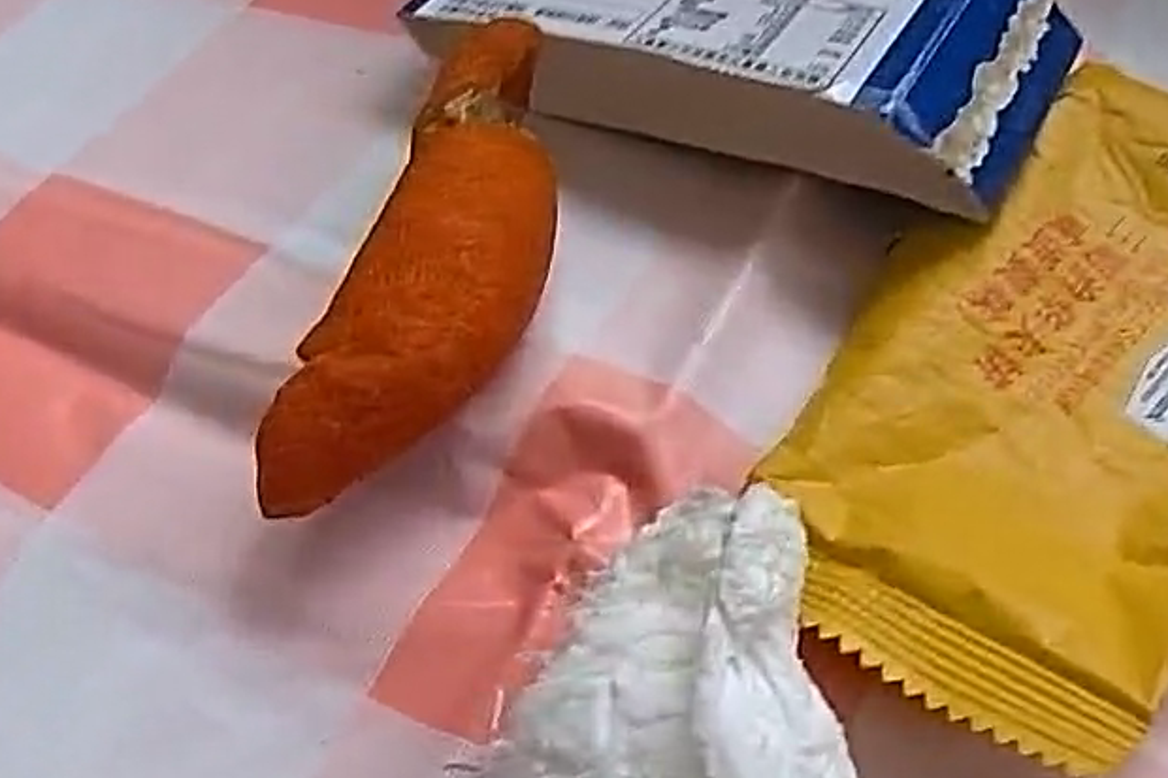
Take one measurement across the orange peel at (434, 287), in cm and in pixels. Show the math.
Real size ≈ 2.4 cm
Endpoints: (359, 250), (523, 331)
Apparent size = sqrt((523 - 359)^2 + (331 - 250)^2) = 183 px
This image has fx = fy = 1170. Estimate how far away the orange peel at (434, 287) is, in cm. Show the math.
Distance from the camera = focal length * real size / apparent size = 1170 * 2.4 / 183 = 15.3 cm
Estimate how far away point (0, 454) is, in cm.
15.7
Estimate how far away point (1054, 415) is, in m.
0.15
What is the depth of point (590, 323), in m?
0.16
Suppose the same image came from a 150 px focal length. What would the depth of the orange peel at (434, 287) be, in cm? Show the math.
Distance from the camera = focal length * real size / apparent size = 150 * 2.4 / 183 = 2.0 cm
